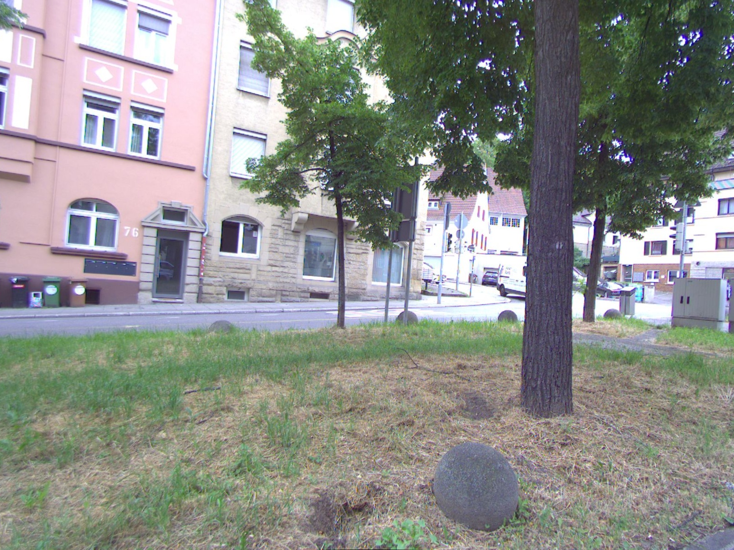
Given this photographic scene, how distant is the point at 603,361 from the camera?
607cm

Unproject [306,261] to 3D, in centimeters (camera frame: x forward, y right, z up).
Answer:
(1946, -260, 53)

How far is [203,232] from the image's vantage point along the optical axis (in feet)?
55.4

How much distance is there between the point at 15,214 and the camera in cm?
1423

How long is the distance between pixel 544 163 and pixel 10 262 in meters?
16.3

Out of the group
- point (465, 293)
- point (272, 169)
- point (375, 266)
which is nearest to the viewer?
point (272, 169)

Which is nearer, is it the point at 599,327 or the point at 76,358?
the point at 76,358

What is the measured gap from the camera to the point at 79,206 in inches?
609

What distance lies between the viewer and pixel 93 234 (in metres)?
18.7

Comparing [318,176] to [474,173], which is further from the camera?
[318,176]

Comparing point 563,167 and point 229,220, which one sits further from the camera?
point 229,220

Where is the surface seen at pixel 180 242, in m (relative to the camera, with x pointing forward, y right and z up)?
(16.78, -6.88, 1.17)

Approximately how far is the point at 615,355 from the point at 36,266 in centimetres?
1630

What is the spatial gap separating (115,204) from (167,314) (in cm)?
484

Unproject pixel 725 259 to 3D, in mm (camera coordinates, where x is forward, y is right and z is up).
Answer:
(40185, 32195, 1318)

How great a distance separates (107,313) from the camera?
43.7 feet

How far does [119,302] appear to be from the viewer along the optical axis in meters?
15.5

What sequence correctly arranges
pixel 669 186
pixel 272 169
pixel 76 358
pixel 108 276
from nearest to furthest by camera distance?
pixel 76 358 → pixel 272 169 → pixel 669 186 → pixel 108 276

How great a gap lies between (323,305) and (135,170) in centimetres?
792

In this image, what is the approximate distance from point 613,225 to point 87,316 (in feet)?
44.9

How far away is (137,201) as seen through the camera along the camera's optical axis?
52.0 feet

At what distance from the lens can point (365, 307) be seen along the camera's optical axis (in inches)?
662

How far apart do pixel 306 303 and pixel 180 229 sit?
5309 mm
